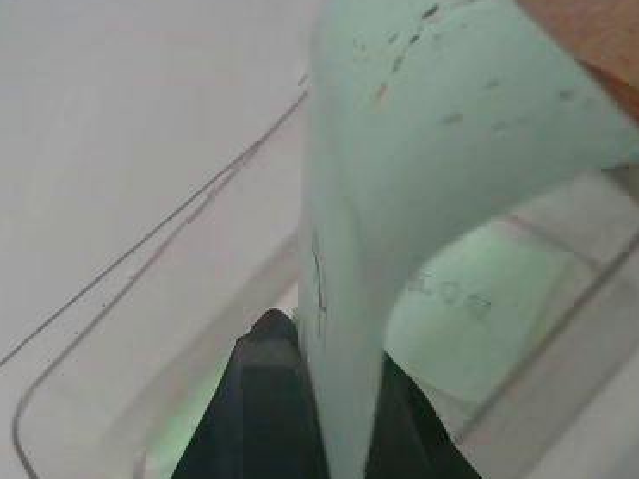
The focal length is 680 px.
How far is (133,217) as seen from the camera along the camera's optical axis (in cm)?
27.5

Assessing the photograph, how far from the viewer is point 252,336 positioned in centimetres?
8.5

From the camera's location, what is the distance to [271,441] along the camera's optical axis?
0.065 meters

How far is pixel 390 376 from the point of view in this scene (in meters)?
0.075

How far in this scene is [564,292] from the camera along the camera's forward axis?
190 millimetres

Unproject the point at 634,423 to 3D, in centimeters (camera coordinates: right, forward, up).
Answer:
(7.7, 17.2, -4.5)

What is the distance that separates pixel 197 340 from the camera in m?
0.224

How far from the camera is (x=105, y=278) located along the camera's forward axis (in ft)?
0.854

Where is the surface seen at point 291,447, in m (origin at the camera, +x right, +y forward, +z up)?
(-0.003, 0.065, -0.020)

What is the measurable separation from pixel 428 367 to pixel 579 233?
2.22 inches

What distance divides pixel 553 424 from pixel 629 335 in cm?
3.0

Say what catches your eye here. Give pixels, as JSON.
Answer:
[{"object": "green note", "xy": [431, 126]}]

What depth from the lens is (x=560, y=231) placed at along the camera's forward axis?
197 mm
